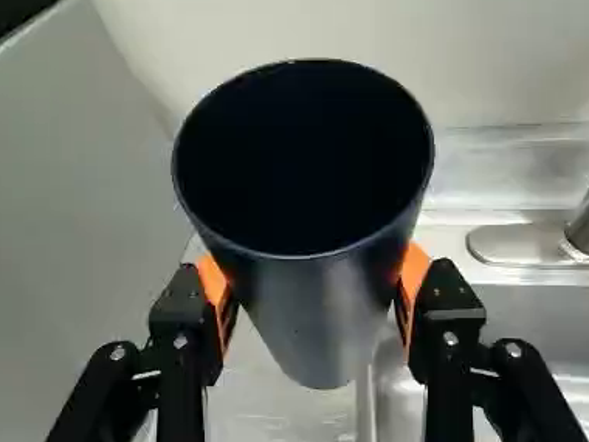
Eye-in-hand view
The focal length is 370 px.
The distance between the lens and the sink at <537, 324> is 17.8 inches.
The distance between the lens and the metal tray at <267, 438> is 14.4 inches.
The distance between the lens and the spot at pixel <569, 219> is 16.2 inches.
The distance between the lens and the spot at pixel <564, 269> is 15.8 inches.
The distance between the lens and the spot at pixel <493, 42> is 13.8 inches.
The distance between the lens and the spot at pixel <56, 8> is 11.3 inches.
